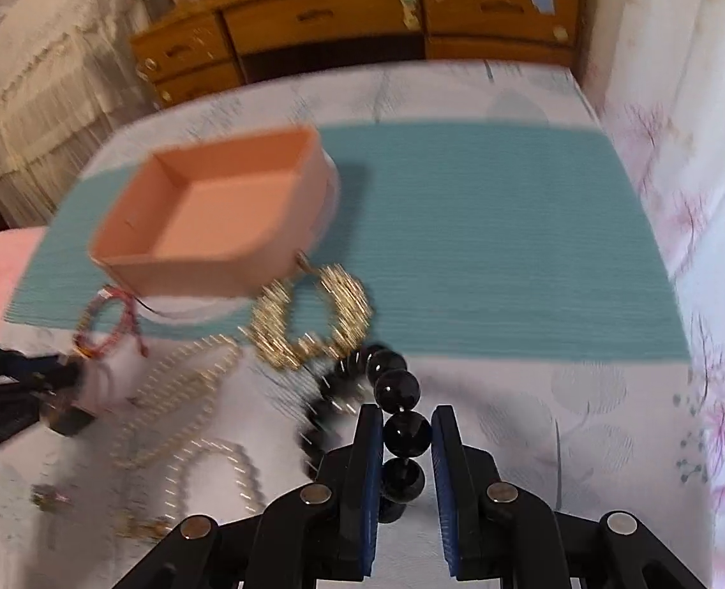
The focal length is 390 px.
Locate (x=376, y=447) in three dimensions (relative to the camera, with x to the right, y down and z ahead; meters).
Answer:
(0.003, 0.038, 0.093)

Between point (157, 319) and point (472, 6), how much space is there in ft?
2.72

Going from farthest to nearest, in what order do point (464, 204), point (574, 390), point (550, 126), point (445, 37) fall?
1. point (445, 37)
2. point (550, 126)
3. point (464, 204)
4. point (574, 390)

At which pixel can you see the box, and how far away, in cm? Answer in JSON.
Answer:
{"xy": [222, 216], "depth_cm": 30.5}

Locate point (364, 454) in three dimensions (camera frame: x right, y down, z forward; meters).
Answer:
(0.000, 0.038, 0.088)

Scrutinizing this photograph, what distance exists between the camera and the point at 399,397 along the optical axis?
0.369ft

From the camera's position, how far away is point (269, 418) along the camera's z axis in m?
0.20

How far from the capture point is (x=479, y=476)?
0.08 meters

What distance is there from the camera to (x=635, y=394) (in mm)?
167

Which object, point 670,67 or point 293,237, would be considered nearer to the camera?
point 293,237

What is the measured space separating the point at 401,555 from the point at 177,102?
128.2 centimetres

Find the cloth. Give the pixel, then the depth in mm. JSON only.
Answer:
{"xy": [577, 427], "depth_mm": 167}

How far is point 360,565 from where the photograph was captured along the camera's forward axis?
0.189 ft

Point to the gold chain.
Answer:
(310, 320)

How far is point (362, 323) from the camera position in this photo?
219 mm

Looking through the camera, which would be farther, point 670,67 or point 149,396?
point 670,67

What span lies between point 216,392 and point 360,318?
0.10m

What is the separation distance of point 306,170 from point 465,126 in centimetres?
16.1

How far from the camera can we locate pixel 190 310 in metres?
0.26

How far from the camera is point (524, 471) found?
0.530 feet

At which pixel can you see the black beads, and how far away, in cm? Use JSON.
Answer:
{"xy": [388, 390], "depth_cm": 11.5}
